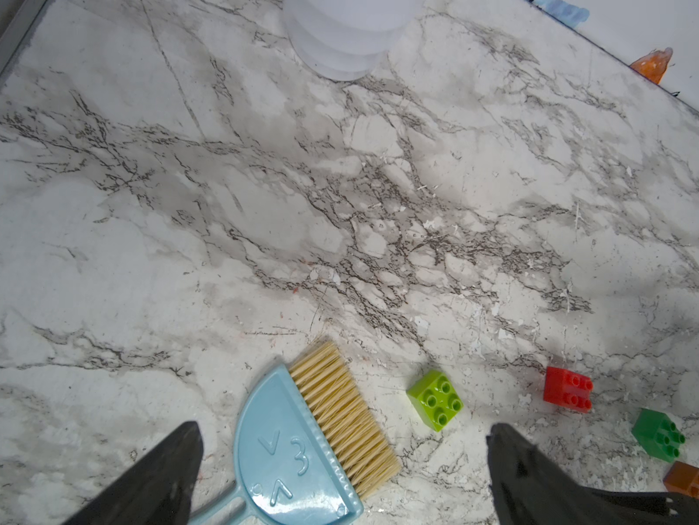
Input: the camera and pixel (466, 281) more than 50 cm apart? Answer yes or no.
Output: no
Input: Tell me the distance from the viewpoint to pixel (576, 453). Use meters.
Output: about 0.290 m
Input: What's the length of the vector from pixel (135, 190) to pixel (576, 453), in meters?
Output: about 0.451 m
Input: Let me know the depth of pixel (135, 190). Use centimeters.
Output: about 21.9 cm
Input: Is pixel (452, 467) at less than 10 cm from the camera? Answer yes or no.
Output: no
